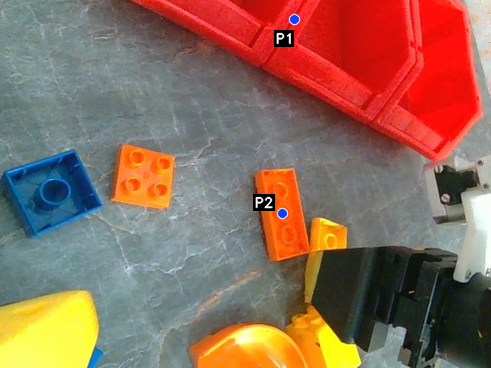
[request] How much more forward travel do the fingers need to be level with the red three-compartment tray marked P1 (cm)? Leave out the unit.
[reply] 21.5
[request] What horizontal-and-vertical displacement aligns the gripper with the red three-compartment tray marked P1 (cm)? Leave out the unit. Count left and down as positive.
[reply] -0.6, -4.5
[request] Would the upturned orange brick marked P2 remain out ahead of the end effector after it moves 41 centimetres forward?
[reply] No
